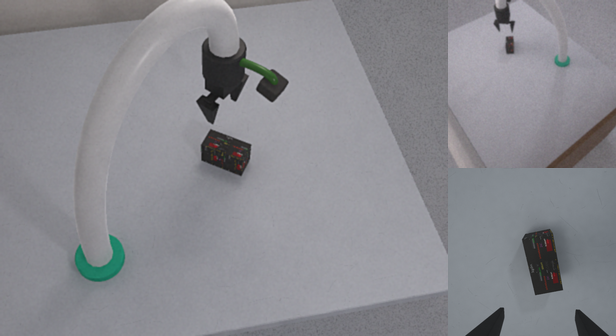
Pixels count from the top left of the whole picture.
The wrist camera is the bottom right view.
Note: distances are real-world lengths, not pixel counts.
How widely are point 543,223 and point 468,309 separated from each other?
0.235 m

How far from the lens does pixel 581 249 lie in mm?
272

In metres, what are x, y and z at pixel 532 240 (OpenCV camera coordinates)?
(0.001, -0.017, 0.212)

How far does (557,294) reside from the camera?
11.75 inches

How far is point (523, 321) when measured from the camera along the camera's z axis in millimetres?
318

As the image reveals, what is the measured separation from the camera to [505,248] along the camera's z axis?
0.910ft

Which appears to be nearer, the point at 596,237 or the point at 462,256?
the point at 596,237

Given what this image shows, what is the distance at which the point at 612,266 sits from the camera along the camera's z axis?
277mm

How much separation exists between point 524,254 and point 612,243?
16.7 cm

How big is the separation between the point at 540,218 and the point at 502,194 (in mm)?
76

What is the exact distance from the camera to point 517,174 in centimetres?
24.3

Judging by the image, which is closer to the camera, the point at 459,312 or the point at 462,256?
the point at 462,256

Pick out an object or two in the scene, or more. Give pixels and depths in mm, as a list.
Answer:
- box (542, 262): 220 mm

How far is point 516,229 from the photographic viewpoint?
26.7 centimetres

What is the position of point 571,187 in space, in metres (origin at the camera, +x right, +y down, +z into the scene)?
(0.067, -0.108, 0.245)

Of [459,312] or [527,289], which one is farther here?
[459,312]

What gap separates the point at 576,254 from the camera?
0.901 ft

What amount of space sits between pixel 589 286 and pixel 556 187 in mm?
198
